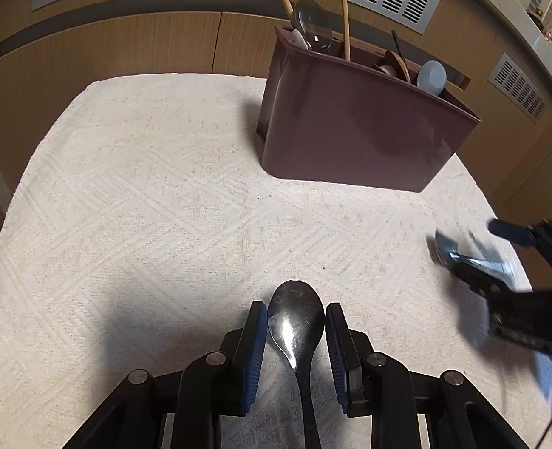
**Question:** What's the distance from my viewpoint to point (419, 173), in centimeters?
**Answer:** I'd estimate 22 centimeters.

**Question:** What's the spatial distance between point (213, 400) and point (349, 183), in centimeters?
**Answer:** They're about 20 centimeters apart.

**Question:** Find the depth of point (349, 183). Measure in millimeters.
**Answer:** I'd estimate 220 millimeters.

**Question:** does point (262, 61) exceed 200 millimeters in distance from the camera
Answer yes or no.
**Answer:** yes

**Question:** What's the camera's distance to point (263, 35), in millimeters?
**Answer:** I'd say 283 millimeters.

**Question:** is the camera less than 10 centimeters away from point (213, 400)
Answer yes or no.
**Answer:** yes

